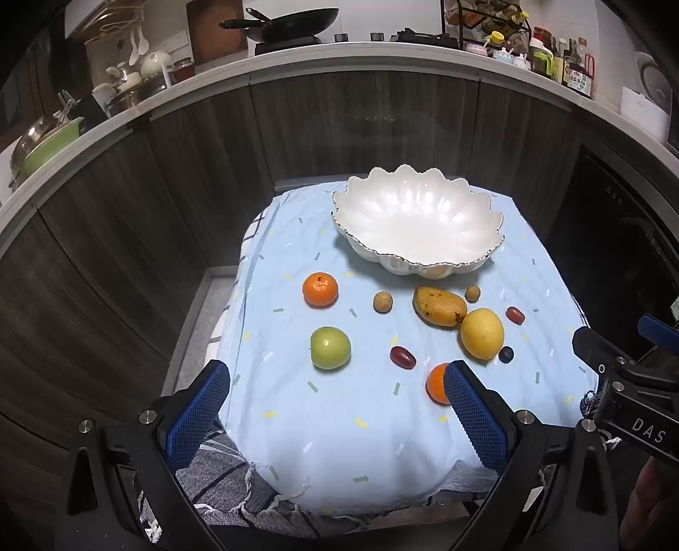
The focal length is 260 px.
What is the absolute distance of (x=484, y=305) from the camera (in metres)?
0.327

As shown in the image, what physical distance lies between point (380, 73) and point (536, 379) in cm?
68.3

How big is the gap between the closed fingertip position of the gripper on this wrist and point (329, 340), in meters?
0.144

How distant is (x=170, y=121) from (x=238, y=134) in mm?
228

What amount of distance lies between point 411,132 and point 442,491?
74.2 cm

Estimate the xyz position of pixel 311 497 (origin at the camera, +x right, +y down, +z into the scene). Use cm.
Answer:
(-2.5, 21.0, 19.8)

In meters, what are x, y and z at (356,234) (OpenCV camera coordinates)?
(0.033, -0.088, 0.422)

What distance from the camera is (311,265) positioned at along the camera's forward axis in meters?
0.402

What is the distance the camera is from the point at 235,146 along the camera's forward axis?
2.025ft

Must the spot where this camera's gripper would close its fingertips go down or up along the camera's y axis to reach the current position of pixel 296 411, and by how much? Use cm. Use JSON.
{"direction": "down", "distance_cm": 10.1}

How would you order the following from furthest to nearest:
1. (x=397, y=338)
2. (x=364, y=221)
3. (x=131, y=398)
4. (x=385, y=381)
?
(x=131, y=398) > (x=364, y=221) > (x=397, y=338) > (x=385, y=381)

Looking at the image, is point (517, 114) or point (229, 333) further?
point (517, 114)

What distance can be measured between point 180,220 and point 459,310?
91.3 centimetres

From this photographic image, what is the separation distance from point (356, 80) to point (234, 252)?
0.731 meters

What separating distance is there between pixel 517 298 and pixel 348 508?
0.358m

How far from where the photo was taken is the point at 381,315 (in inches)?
13.23

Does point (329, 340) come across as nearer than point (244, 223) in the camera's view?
Yes

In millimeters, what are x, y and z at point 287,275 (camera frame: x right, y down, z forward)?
(-74, -19, 392)

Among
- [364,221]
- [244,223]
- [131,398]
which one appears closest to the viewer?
[364,221]

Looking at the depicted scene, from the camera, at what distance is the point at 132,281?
571 mm

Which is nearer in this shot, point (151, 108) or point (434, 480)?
point (434, 480)

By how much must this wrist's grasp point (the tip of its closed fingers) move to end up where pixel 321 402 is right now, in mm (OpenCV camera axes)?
(-16, 91, 136)

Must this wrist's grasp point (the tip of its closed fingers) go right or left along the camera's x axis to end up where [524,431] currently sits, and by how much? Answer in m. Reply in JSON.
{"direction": "right", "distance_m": 0.056}

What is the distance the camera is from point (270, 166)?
67.4 cm

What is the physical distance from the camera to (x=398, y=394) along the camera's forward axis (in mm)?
265

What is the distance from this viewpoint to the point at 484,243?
366 mm

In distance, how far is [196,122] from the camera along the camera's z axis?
543 millimetres
